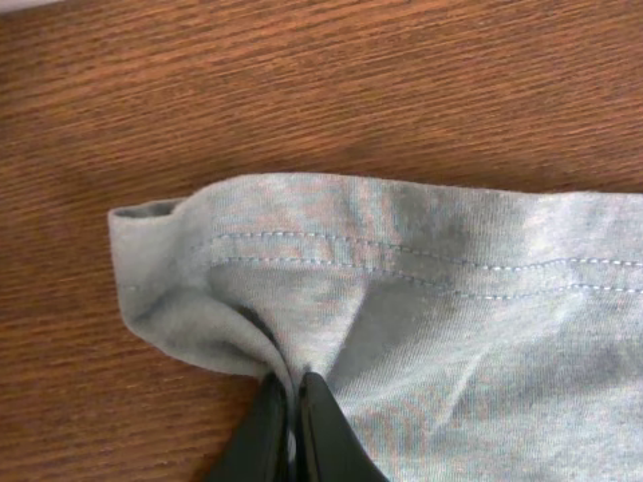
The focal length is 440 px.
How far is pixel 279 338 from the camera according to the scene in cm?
10.3

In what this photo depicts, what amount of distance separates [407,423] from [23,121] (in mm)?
124

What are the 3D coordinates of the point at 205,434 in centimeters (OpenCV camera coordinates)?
(-2.7, 4.6, 10.1)

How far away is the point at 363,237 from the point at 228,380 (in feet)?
0.155

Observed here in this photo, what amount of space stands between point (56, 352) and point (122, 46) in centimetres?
8.1

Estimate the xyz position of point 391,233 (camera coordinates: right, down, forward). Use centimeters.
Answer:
(1.7, -0.2, 10.7)

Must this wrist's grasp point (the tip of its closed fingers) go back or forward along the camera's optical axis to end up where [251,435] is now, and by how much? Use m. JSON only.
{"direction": "back", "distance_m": 0.029}

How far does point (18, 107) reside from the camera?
11.0cm

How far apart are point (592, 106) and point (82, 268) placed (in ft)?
0.442

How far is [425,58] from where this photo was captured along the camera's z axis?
4.48 inches

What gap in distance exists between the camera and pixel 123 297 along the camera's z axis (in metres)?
0.102

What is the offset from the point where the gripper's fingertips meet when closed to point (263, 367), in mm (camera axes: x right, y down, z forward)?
(-8, -4, 7)

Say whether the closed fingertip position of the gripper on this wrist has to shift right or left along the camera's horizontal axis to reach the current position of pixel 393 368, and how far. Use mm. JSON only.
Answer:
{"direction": "right", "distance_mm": 23}

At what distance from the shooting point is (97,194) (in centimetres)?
10.7

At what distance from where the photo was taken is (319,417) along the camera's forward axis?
71mm

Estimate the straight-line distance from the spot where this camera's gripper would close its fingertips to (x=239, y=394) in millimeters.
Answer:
15

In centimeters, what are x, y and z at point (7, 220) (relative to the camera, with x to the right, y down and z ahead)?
(-8.1, -0.5, 10.6)

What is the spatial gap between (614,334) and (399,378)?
0.171 ft

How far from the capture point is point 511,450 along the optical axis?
103 mm

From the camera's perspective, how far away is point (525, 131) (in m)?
0.112

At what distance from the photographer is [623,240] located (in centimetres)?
10.8

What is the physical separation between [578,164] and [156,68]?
110 millimetres
